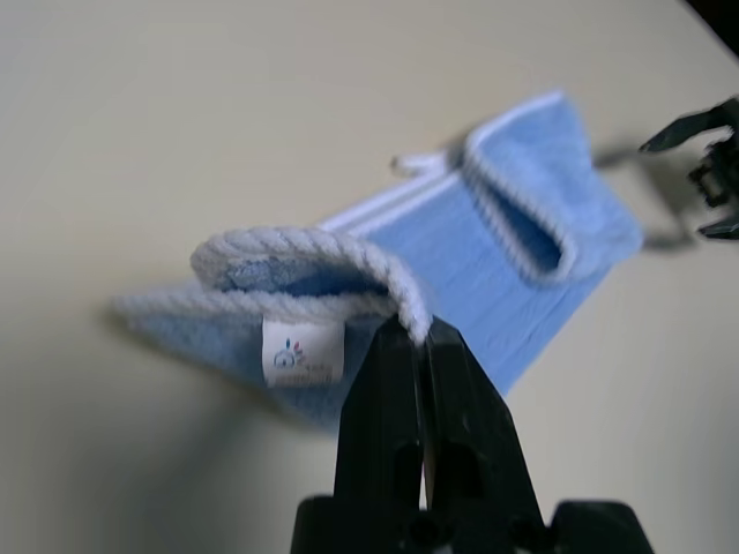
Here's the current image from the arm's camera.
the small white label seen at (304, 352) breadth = 22 mm
